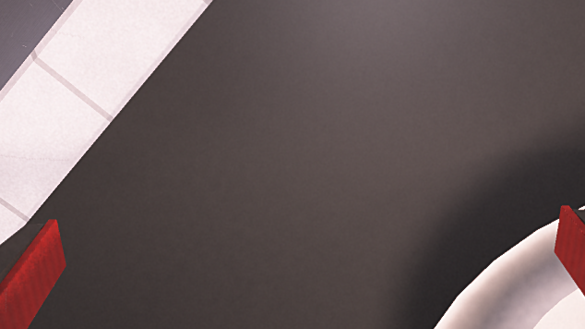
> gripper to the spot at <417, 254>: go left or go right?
Right
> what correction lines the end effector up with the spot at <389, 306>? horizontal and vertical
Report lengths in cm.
2.3 cm to the right, 5.0 cm down
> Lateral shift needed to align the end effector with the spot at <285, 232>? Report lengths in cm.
0.6 cm to the left
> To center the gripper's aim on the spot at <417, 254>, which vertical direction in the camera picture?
Down
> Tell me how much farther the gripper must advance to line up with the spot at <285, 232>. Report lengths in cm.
4.0 cm
